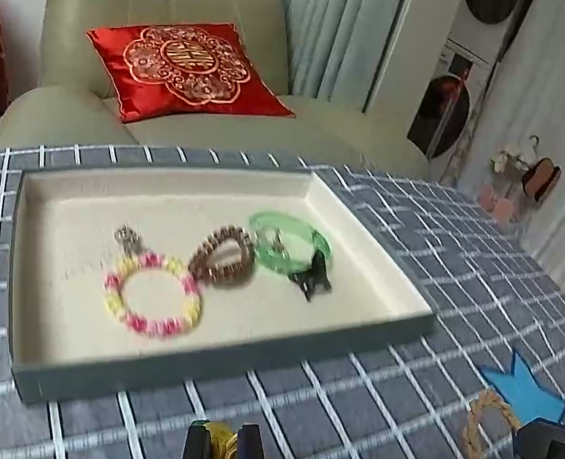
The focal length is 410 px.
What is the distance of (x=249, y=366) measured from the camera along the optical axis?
0.231 m

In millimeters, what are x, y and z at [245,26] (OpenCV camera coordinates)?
(-95, -659, 1220)

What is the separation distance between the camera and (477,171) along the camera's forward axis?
2402 millimetres

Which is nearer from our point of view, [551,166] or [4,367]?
[4,367]

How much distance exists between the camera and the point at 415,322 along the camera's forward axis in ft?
0.941

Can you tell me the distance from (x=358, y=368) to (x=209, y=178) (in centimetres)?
22.3

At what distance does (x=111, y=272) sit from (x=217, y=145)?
1.746 feet

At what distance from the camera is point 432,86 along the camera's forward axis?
5.841ft

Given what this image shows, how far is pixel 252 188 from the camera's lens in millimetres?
419

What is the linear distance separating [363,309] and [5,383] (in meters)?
0.260

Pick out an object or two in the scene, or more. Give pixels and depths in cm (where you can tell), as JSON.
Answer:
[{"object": "pink-yellow bead bracelet", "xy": [154, 302]}, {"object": "green bangle", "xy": [285, 241]}, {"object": "brown bead bracelet", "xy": [221, 268]}, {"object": "red cushion", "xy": [187, 73], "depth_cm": 90.1}, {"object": "grey tray", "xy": [221, 366], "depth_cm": 21.8}, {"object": "black clip", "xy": [312, 282], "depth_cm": 30.8}]

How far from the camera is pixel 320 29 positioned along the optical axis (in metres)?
1.304

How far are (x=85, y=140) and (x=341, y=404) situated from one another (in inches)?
22.17

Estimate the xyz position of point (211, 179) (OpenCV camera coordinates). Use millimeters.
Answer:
(-66, -49, 391)

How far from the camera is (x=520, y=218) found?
220.4 centimetres

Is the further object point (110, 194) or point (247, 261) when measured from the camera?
point (110, 194)

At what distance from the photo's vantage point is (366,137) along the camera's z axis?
102.7cm

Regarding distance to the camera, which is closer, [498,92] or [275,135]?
[275,135]
